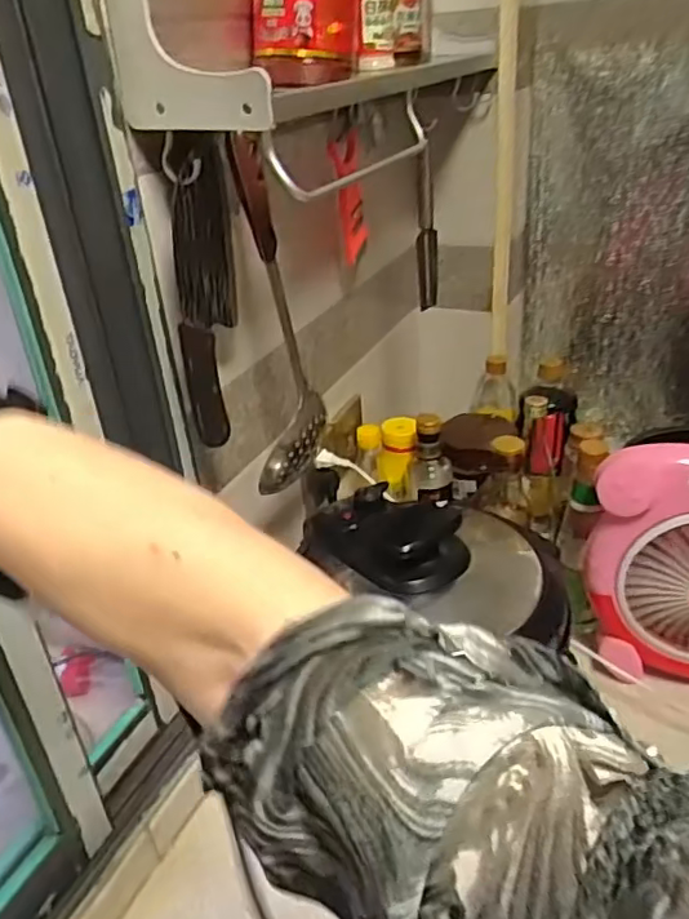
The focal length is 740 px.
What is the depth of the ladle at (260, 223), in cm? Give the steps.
Edges: (249, 135), (283, 490)
Physical size ≈ 33.4 cm
Size in the image = √((283 − 249)² + (490 − 135)²) = 357 px
Distance = focal length × physical size ÷ size in the image = 740 × 33.4 ÷ 357 = 69.2 cm
